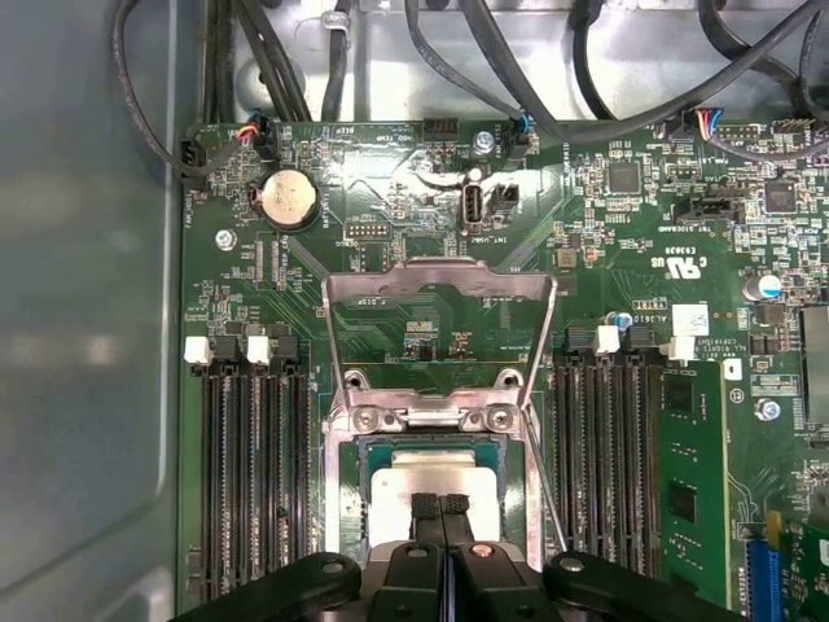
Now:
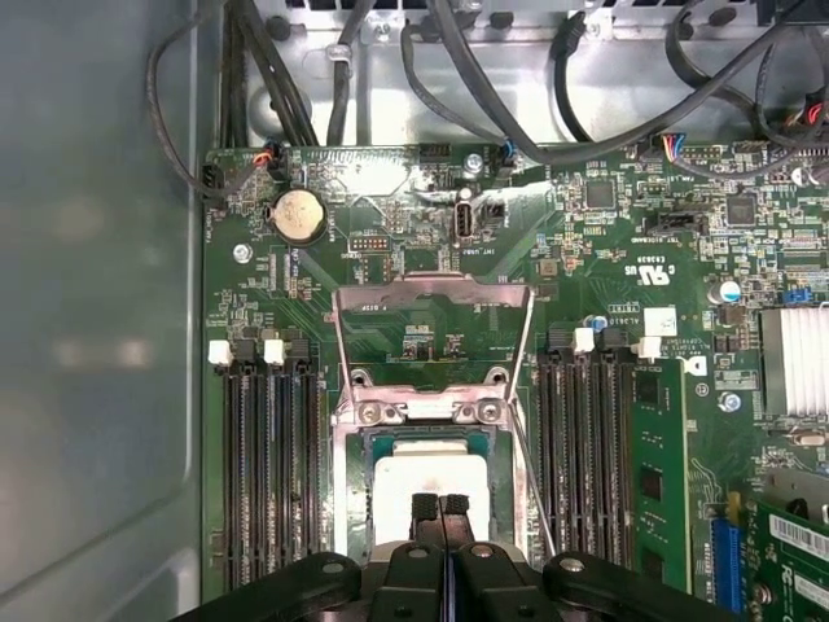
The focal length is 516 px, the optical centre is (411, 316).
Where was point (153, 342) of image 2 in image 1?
[123, 339]
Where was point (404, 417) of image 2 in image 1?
[405, 425]
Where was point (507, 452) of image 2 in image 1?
[519, 465]
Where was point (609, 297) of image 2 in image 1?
[633, 292]
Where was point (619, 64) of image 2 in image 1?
[645, 35]
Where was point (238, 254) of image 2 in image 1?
[221, 241]
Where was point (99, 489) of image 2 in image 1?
[45, 509]
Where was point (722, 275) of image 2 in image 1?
[759, 268]
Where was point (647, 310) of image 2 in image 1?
[675, 306]
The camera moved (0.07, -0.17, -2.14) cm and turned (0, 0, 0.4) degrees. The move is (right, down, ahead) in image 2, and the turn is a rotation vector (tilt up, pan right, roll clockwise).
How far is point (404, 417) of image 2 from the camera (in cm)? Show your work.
Match in image 1: (405, 425)
Lens distortion: small
Without the rotation = (405, 425) rotated by (0, 0, -0.4) degrees = (406, 425)
Shift in y = 425 - 417 = 8 px, too small to triangulate
Depth by eye ~ 20.1 cm
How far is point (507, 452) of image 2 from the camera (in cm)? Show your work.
Match in image 1: (519, 465)
Lens distortion: small
Without the rotation = (519, 465) rotated by (0, 0, -0.4) degrees = (520, 464)
Shift in x = 520 - 507 = 13 px
Pixels from centre = 520 - 411 = 109 px
Depth = (focal length * move right - pixels from centre * move ahead) / shift = (516 * 0.07 - 109 * (-2.14)) / 13 = (36.12 - (-233.26)) / 13 = 269.38 / 13 = 20.7 cm
